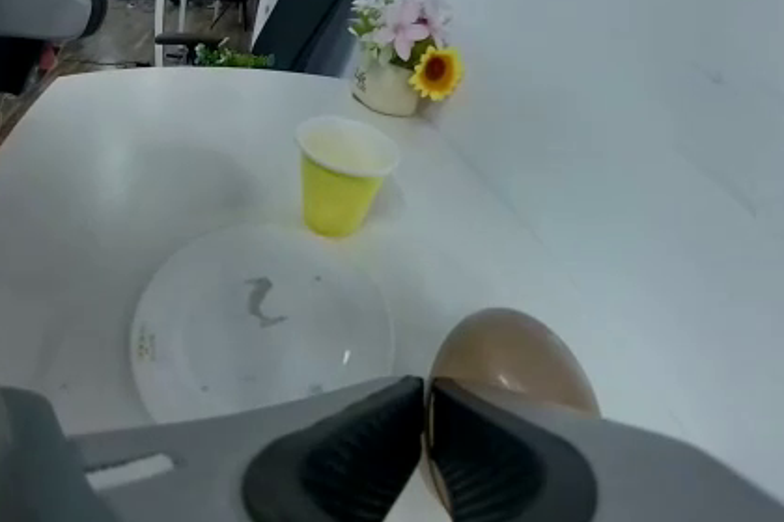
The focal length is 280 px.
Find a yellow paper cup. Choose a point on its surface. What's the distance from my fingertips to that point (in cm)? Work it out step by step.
Where the fingertips would meet: pixel (412, 371), depth ≈ 10.7 cm
Yellow paper cup: pixel (350, 159), depth ≈ 20.4 cm
Ahead = object depth - fingertip depth = 20.4 - 10.7 = 9.7 cm
Right of the fingertips ≈ -5.4 cm
Down from the fingertips ≈ -11.4 cm
Distance = √(ahead² + right² + down²) = √(9.7² + (-5.4)² + (-11.4)²) = 15.9 cm
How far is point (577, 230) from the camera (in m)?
0.316
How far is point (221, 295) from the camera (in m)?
0.151
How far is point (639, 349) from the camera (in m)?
0.269
